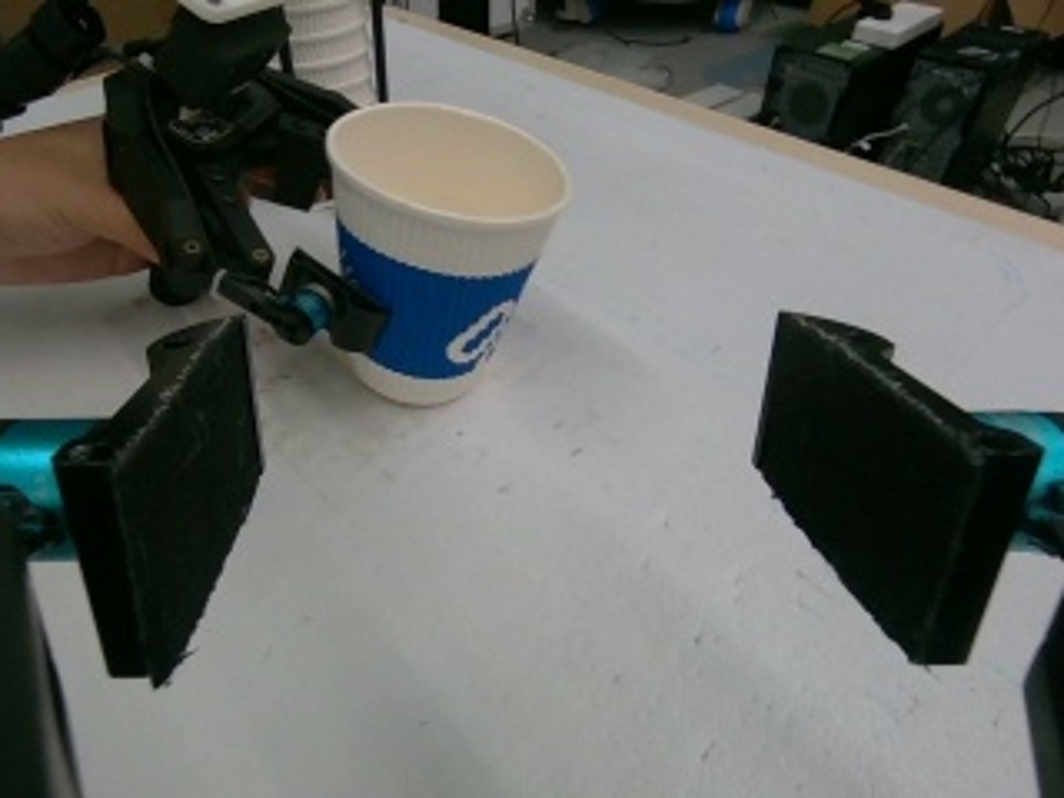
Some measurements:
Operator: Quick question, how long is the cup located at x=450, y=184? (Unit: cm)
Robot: 10.6
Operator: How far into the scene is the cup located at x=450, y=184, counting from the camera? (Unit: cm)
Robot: 27.8
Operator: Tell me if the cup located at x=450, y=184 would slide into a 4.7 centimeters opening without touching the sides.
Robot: nope
